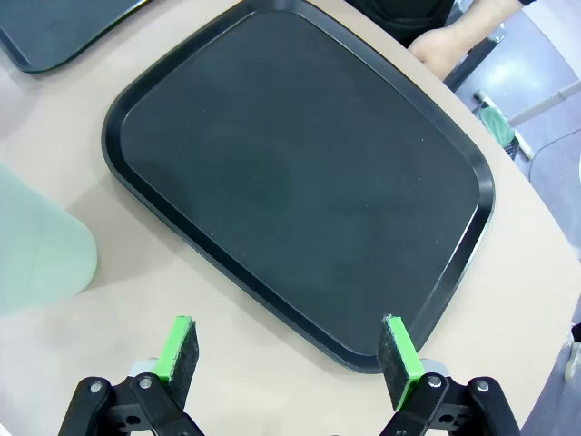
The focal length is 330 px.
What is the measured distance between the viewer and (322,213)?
276 millimetres

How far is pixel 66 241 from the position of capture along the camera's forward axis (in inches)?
6.56

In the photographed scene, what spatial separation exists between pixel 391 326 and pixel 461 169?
267mm

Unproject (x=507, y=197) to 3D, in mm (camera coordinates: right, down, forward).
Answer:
(261, -35, 337)

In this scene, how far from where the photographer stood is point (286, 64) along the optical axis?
0.292 meters

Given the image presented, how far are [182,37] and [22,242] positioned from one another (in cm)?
25.8

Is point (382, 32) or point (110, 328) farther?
point (382, 32)

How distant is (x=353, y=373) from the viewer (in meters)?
0.264

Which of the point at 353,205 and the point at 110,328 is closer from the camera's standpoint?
the point at 110,328

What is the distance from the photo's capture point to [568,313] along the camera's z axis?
0.342m

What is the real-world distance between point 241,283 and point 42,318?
180 millimetres

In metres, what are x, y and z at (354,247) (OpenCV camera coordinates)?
(0.053, 0.018, 0.277)

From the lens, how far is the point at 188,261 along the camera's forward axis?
0.250 metres

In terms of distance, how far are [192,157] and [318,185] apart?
10.8cm

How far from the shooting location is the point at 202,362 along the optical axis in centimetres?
24.0

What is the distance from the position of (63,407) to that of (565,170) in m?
2.479

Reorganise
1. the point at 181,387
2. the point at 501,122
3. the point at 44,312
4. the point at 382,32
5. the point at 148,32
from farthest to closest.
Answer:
the point at 501,122, the point at 382,32, the point at 148,32, the point at 44,312, the point at 181,387

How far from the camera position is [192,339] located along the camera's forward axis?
0.396 ft

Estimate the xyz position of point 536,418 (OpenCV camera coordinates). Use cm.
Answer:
(142.4, 112.0, 128.0)

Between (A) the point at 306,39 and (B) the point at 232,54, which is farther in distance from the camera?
(A) the point at 306,39

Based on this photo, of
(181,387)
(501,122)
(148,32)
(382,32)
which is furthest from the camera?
(501,122)

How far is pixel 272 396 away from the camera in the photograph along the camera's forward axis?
0.247 metres

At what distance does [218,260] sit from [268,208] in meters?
0.058
